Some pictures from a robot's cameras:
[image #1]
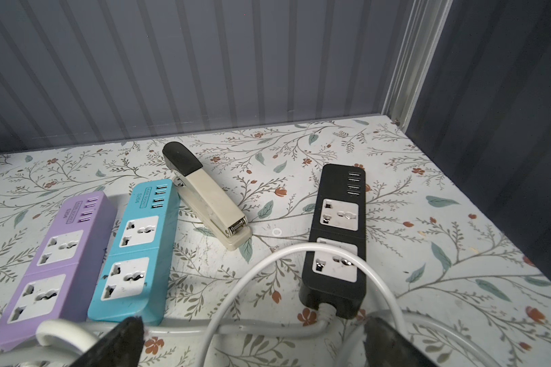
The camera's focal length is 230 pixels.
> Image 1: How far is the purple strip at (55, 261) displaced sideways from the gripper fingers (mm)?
Left 191 millimeters
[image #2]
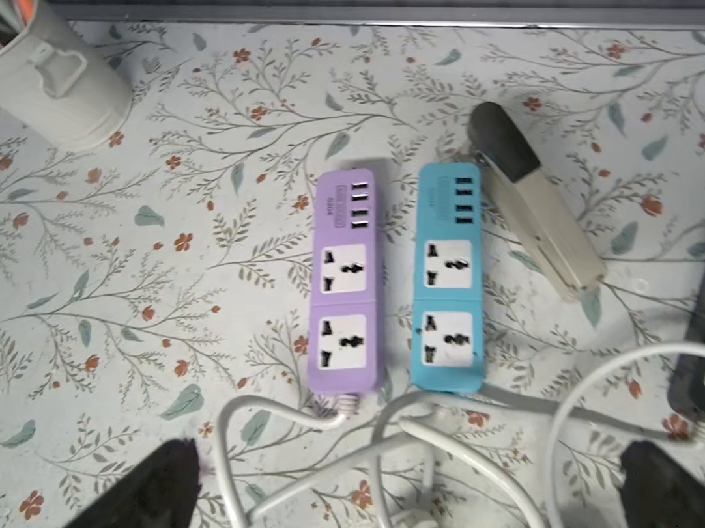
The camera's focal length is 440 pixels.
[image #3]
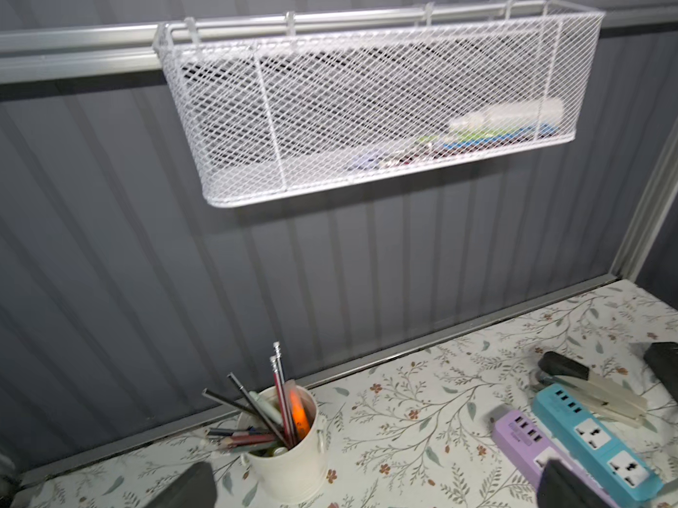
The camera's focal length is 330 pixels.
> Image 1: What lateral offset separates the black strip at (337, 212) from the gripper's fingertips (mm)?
Right 79 millimeters
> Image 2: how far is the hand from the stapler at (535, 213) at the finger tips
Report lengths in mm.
235 millimeters
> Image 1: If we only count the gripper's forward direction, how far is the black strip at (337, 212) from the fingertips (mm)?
136 millimeters
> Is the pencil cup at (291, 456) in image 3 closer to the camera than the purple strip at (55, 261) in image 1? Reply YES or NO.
NO
